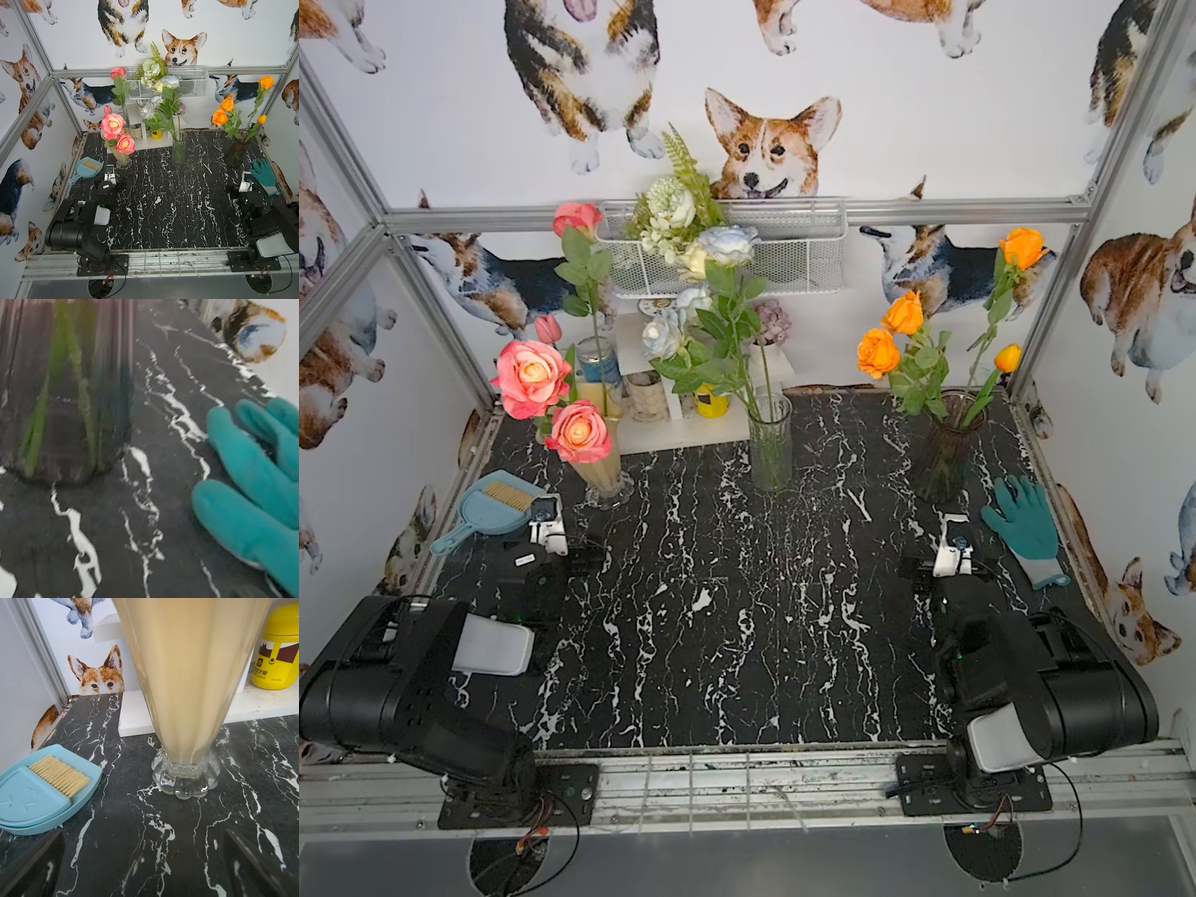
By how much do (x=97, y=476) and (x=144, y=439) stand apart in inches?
2.11

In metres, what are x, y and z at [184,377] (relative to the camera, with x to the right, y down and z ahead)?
(0.030, -0.063, 0.378)

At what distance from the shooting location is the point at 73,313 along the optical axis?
18.9 cm

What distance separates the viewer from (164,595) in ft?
0.729

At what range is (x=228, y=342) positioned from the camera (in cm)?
53.5

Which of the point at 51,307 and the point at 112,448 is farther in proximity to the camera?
the point at 112,448

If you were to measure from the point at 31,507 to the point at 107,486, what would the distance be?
52mm

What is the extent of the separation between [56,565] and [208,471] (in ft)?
0.417

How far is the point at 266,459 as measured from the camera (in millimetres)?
283

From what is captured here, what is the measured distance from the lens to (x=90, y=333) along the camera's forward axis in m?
0.199

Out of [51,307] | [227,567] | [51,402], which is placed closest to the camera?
[51,307]

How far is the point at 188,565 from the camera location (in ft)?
0.782

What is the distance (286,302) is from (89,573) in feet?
1.151

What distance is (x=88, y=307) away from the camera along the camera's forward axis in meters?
0.190

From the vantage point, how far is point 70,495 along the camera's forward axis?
251 millimetres

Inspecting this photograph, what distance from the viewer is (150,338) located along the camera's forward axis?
16.65 inches

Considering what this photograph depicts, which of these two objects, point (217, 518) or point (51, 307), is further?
point (217, 518)

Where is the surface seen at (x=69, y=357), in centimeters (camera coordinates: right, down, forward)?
(-4.3, -4.6, 20.2)

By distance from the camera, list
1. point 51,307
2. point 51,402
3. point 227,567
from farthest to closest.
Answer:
point 227,567
point 51,402
point 51,307

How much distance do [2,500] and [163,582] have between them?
0.101 metres

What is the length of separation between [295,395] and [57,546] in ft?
1.047

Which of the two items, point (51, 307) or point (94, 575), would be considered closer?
point (51, 307)

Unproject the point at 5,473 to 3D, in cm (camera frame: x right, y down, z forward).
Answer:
(-9.6, 1.6, 24.9)
